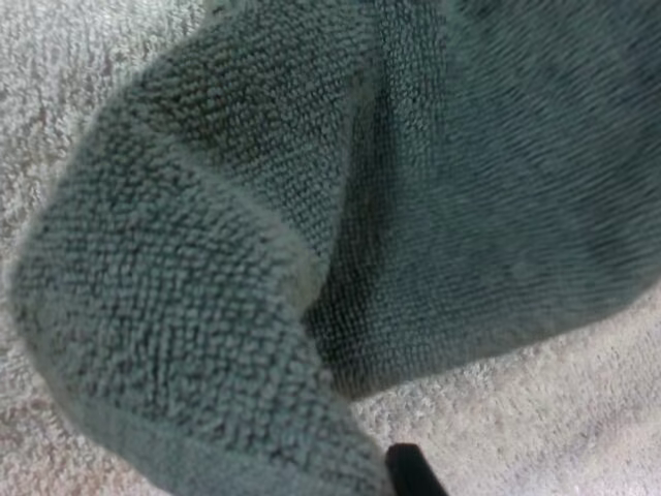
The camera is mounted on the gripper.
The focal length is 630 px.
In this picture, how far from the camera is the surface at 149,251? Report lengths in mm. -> 88 mm or so.
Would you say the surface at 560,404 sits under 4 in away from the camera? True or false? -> False.
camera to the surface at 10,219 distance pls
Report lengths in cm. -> 15.7 cm or so.
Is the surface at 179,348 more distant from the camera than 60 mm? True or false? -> True.
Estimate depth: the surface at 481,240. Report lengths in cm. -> 14.0 cm or so.
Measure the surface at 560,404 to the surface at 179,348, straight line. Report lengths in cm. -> ~17.5 cm
